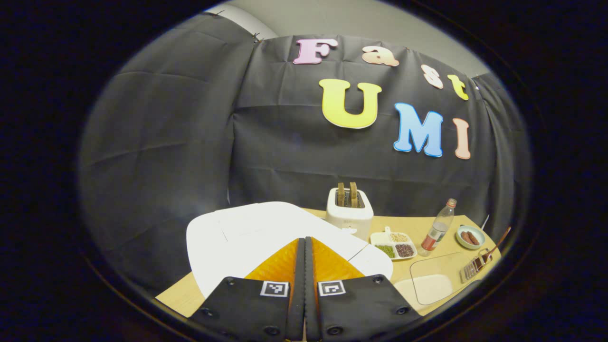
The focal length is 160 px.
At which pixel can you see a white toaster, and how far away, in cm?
[349, 213], 38.3 cm

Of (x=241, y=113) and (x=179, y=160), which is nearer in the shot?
(x=179, y=160)

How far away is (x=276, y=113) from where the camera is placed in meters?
0.82

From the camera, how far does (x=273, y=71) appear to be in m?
0.80

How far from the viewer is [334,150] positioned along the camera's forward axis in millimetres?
771

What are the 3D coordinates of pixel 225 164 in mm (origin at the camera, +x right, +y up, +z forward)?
(-505, 60, 887)

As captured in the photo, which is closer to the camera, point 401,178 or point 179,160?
point 179,160

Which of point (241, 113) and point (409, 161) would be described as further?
point (241, 113)

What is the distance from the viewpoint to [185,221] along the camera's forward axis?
23.80 inches

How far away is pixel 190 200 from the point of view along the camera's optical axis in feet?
2.12

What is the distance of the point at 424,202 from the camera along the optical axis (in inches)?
27.18

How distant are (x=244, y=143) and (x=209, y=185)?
0.36 metres

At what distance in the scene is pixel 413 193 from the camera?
70.5 cm

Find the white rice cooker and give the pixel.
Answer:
[247, 232]

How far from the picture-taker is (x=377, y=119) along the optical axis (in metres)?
0.69

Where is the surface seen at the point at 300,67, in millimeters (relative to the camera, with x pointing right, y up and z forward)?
(-20, 771, 759)

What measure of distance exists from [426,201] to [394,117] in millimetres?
597

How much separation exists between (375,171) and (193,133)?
3.279 feet

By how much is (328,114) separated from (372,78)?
393mm
